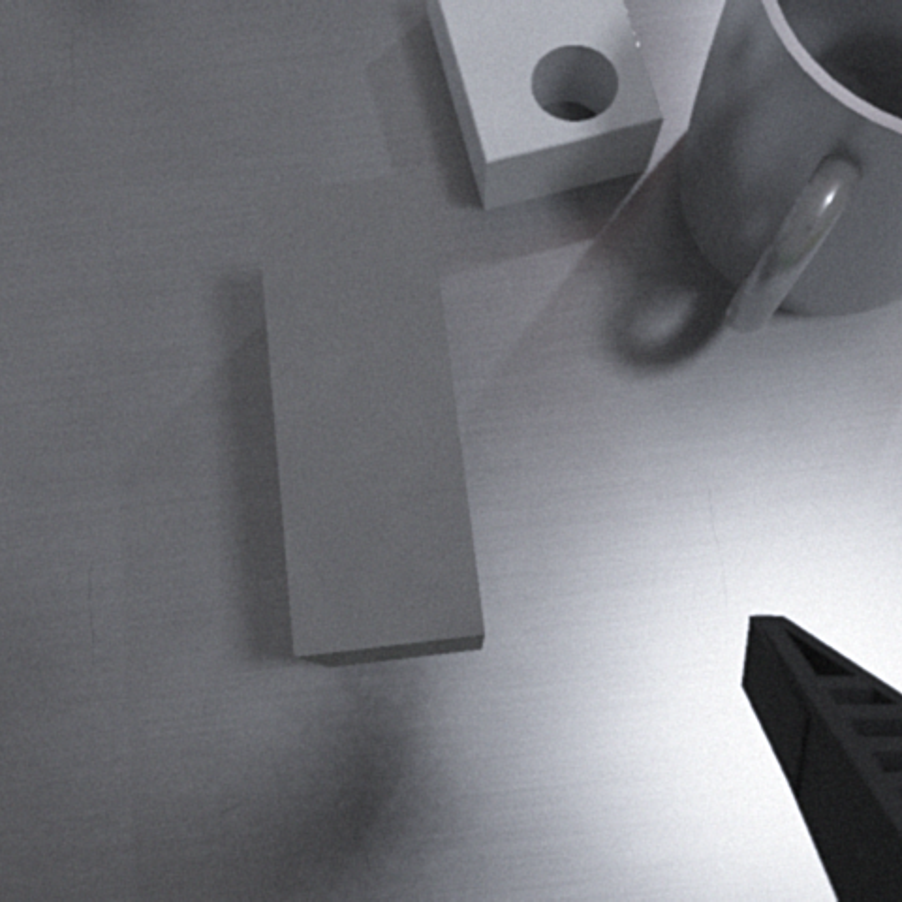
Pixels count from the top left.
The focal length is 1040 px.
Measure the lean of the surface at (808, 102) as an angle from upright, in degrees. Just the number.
0

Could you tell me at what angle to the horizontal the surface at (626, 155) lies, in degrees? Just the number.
90

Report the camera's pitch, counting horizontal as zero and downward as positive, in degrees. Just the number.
76

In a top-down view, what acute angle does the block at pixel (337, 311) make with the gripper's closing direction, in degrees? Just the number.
84

